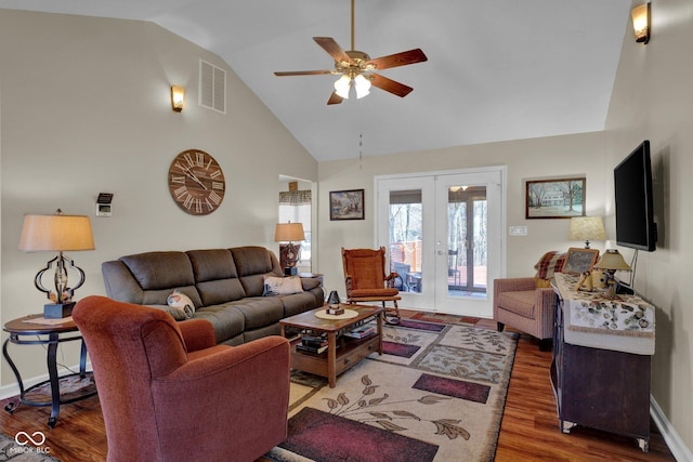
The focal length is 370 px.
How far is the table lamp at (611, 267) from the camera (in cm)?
218.8
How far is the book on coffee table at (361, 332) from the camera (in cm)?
333.8
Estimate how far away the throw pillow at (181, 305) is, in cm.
307.0
